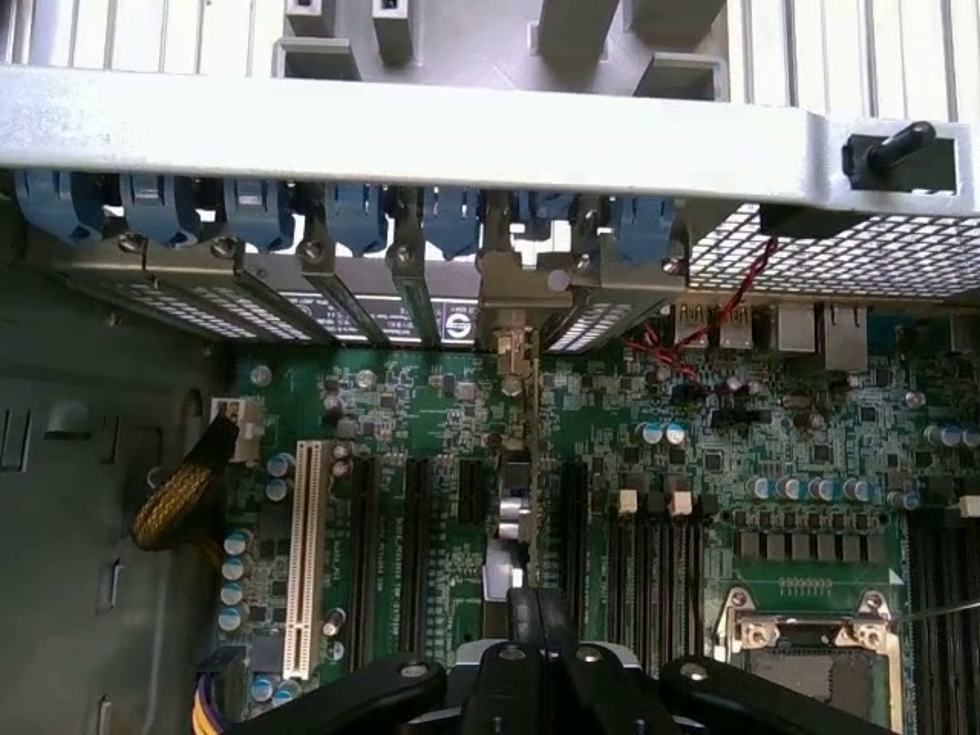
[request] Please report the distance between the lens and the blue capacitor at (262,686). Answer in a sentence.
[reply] Its depth is about 222 millimetres.
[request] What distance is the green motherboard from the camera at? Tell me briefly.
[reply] Estimated at 243 millimetres.
